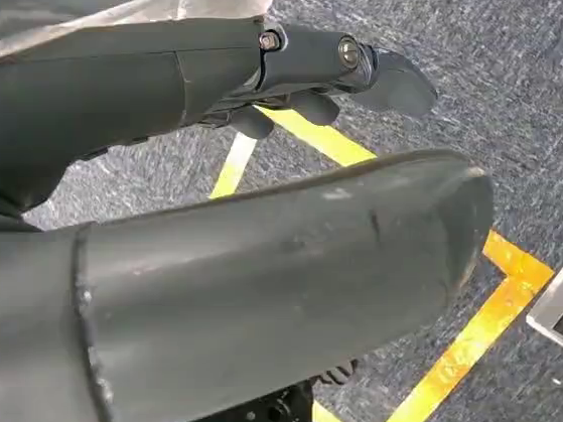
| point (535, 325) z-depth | 0.531 meters |
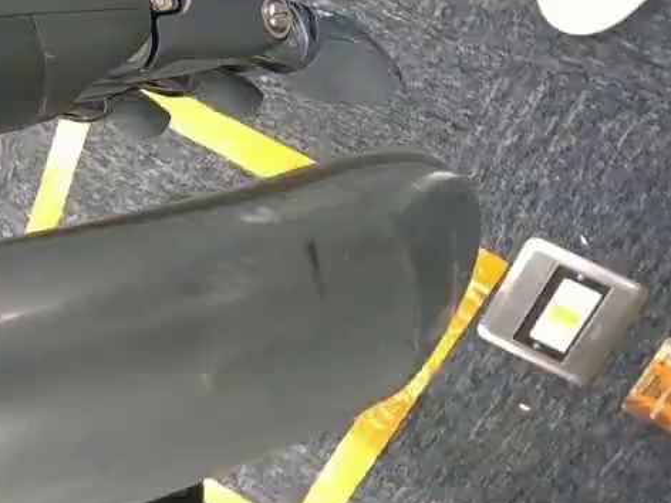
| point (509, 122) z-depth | 0.577 meters |
